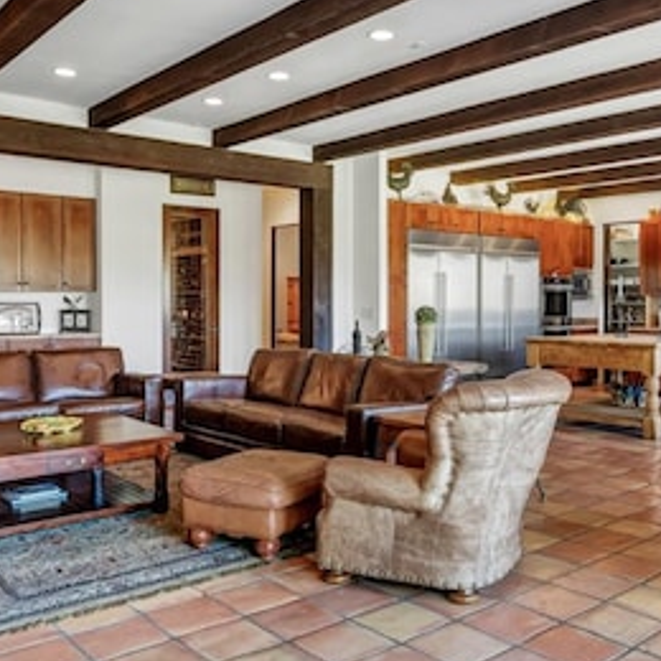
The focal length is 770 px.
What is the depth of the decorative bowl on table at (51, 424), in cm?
432.4
